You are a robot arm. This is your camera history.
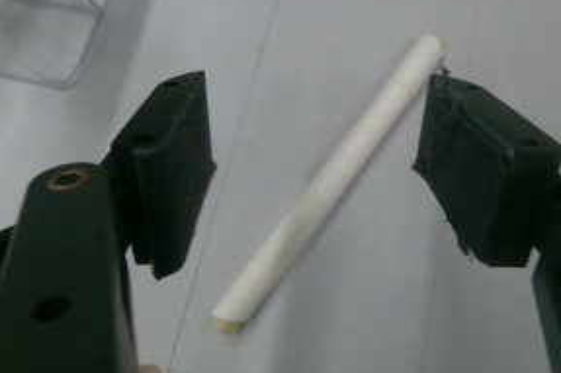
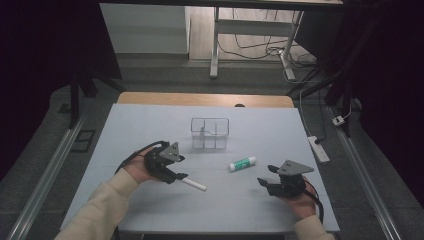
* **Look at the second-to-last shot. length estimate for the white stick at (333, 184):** 147 millimeters.
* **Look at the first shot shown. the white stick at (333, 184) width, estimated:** 13 millimeters.
